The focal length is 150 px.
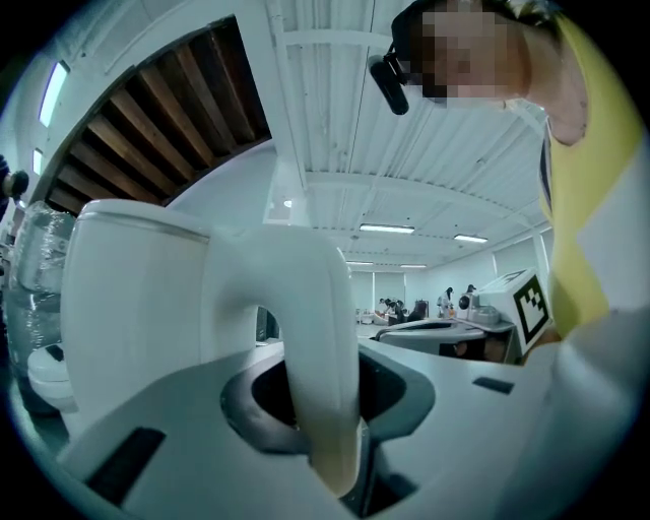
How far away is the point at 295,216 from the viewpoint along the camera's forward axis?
2355 mm

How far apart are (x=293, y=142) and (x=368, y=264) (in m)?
4.598

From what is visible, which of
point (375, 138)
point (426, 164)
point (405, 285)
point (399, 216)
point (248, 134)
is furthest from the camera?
point (405, 285)

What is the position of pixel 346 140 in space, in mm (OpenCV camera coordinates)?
(271, -1487, 1606)

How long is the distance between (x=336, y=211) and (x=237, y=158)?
7.141 feet

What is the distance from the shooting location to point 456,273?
459.1 cm

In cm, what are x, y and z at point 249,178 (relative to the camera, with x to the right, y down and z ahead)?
(-82.0, -89.7, 145.3)

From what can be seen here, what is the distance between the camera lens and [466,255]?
4.318 metres

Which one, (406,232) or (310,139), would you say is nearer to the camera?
(310,139)

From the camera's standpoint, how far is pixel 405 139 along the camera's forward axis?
58.12 inches

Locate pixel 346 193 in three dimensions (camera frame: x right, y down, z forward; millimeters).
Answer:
(396, -1216, 2626)

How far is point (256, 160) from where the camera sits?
1521mm

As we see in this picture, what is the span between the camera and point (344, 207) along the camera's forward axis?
10.057ft

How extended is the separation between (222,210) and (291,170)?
1.022 m

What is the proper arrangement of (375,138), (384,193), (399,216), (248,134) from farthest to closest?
1. (399,216)
2. (384,193)
3. (375,138)
4. (248,134)

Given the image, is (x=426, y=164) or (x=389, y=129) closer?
(x=389, y=129)

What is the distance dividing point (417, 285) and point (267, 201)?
6226mm

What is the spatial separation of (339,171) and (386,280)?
4576 millimetres

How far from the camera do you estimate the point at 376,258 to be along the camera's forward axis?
5.047 meters

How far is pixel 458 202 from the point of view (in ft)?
6.904

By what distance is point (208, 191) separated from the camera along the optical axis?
1.415m

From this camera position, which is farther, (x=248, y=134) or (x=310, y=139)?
(x=310, y=139)

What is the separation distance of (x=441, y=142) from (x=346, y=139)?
1.220 metres
